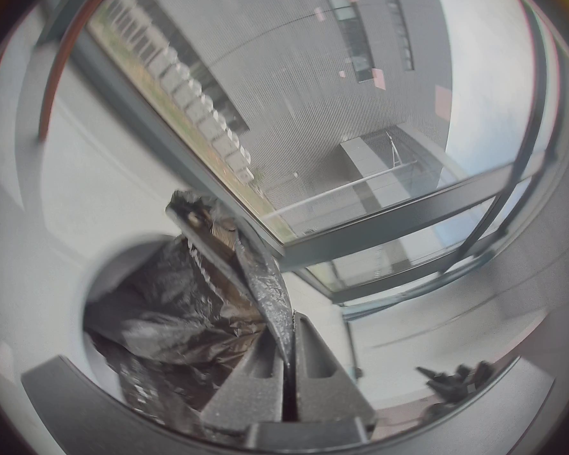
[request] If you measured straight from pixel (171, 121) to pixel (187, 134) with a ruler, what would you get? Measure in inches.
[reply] 2.8in or so.
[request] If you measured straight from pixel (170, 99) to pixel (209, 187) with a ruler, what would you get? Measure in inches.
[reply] 13.1in or so.
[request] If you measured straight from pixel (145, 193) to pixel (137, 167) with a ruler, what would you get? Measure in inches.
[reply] 3.3in or so.
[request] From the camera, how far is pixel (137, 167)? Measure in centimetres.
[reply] The camera is 35.3cm from pixel (137, 167).
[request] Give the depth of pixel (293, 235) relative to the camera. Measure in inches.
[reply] About 38.7in from the camera.
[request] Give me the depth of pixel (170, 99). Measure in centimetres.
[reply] 37.1cm, roughly.
